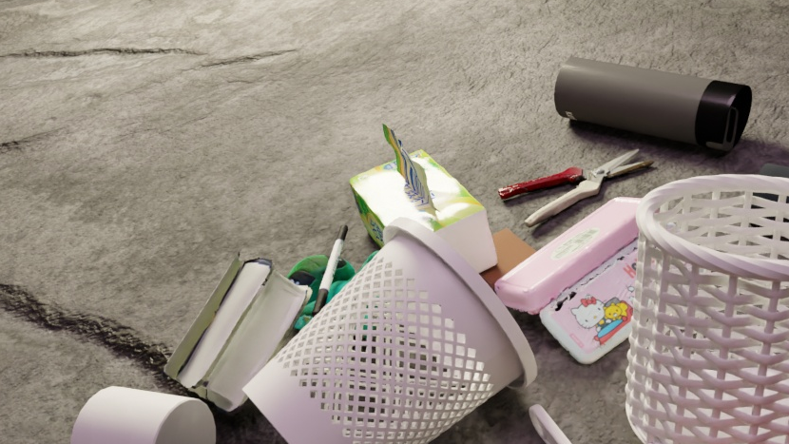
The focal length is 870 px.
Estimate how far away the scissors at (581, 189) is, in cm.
107.4
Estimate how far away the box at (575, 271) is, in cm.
91.4
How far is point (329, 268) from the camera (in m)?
0.919
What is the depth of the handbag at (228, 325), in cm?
90.5
